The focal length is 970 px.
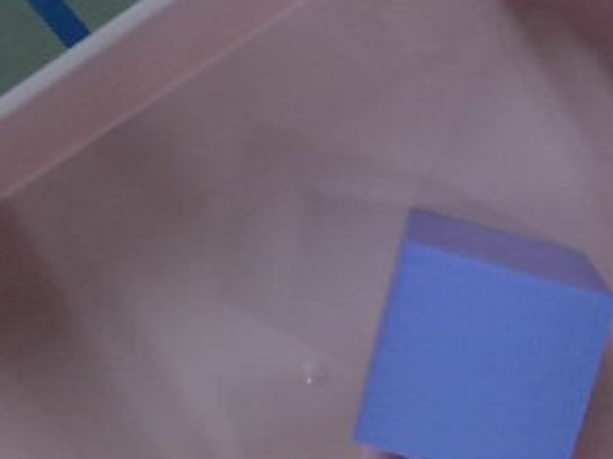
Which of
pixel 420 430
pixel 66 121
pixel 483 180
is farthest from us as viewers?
pixel 483 180

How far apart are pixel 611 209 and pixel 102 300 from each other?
0.17m

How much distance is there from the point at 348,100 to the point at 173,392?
0.393ft

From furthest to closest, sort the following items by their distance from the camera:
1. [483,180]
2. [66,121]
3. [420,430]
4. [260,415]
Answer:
[260,415] > [483,180] > [66,121] > [420,430]

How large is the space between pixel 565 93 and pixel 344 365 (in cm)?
11.7

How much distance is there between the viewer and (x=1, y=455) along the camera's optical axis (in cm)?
35.6

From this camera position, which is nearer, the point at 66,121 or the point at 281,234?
the point at 66,121

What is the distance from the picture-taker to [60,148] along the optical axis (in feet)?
1.07

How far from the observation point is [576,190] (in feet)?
1.04

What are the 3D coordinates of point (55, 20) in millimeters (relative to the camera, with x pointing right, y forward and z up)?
(-86, 329, 72)

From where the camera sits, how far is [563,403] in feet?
0.86

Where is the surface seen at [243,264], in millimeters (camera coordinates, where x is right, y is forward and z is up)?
(-22, 333, -12)

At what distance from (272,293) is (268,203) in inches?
1.24

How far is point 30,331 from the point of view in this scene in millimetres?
346

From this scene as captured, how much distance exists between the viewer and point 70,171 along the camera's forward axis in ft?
1.09

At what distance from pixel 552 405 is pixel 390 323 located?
0.05 m

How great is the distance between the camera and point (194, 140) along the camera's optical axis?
327 millimetres

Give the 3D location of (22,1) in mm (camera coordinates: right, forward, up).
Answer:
(-97, 329, 78)

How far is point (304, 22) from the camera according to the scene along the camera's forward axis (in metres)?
0.32

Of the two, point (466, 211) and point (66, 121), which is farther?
point (466, 211)

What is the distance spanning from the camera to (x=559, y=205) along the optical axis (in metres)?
0.32

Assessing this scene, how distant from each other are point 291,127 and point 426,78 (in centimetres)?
4.7
